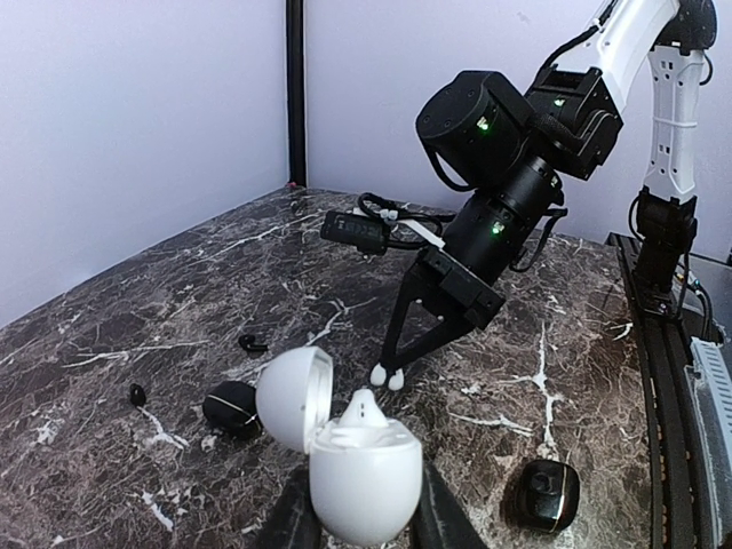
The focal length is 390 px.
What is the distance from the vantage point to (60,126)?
16.38 inches

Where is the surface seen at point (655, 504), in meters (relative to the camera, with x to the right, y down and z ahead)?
(0.220, 0.168, 0.195)

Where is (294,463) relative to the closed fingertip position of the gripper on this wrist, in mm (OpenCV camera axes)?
(-47, 79, 164)

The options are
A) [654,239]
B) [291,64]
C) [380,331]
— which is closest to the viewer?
[380,331]

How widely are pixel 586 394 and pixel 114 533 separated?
39.4cm

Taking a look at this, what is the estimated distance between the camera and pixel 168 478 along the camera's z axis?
0.770 ft

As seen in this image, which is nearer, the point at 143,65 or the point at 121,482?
the point at 121,482

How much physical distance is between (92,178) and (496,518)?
0.641m

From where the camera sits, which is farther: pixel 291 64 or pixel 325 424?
pixel 291 64

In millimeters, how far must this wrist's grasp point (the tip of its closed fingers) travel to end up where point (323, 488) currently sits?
28

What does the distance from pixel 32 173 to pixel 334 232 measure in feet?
1.482

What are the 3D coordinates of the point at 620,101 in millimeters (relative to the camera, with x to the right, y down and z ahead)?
(215, -143, 248)

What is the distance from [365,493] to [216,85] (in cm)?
76.7

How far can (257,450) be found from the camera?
26.6 centimetres

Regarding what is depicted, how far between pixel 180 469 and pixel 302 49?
876mm

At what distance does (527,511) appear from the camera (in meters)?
0.066

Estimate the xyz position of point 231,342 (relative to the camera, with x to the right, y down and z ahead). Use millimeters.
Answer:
(-126, 66, 378)

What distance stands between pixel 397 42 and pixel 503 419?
0.729m

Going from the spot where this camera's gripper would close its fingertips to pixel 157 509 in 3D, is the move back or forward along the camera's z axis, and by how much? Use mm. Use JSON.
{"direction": "forward", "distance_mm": 118}

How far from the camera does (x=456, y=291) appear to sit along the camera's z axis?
10.19 inches

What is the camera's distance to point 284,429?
0.074 metres

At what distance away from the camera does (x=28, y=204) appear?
402 mm

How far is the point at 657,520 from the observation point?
7.25 inches

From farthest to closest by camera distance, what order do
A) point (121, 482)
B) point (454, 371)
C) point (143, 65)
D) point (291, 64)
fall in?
point (291, 64) > point (143, 65) > point (454, 371) > point (121, 482)

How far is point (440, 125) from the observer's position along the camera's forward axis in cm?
23.8

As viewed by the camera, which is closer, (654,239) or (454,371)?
(454,371)

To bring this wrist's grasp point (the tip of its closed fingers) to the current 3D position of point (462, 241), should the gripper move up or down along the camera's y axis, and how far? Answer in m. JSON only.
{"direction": "up", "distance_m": 0.079}
